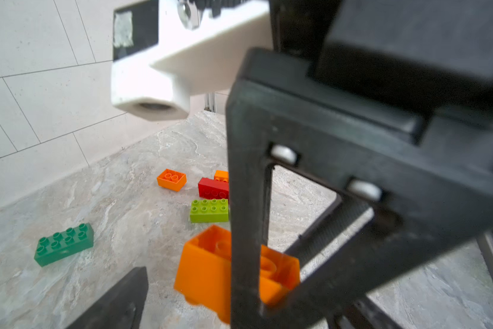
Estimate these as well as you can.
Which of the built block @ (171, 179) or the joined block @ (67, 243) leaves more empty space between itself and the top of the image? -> the joined block
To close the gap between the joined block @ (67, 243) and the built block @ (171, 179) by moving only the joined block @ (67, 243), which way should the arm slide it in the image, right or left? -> right
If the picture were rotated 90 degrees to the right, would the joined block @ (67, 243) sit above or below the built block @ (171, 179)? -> above
